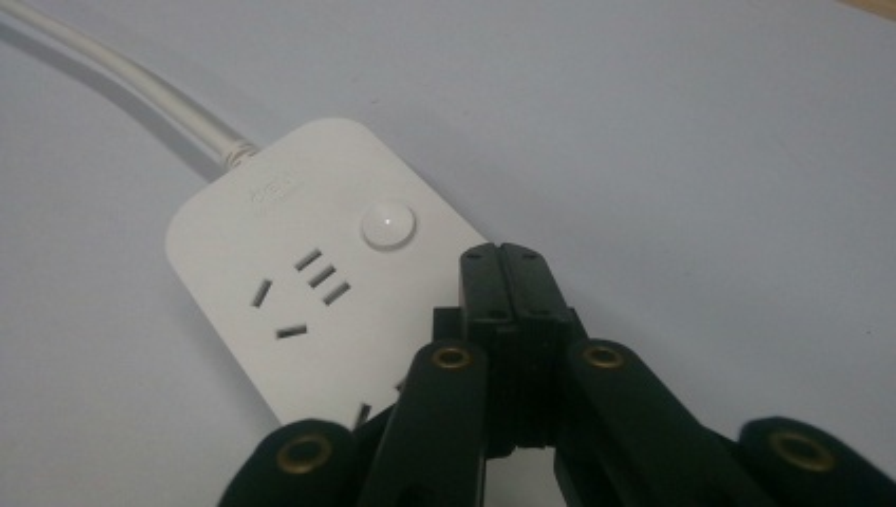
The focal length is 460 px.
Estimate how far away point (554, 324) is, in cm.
7.4
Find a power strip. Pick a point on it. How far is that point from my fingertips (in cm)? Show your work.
Where the fingertips would meet: at (483, 280), depth ≈ 11.2 cm
Power strip: at (318, 241), depth ≈ 12.3 cm
Ahead = object depth - fingertip depth = 12.3 - 11.2 = 1.1 cm
Right of the fingertips ≈ -4.3 cm
Down from the fingertips ≈ -1.0 cm
Distance = √(ahead² + right² + down²) = √(1.1² + (-4.3)² + (-1.0)²) = 4.5 cm
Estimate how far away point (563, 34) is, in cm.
19.9
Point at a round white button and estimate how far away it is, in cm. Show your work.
Location: (389, 222)
Edge pixels: (362, 224), (415, 224)
Apparent span = 415 - 362 = 53 px
True span ≈ 1.4 cm
Distance from the camera = focal length · true span / apparent span = 460 · 1.4 / 53 = 12.2 cm
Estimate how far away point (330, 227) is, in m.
0.125
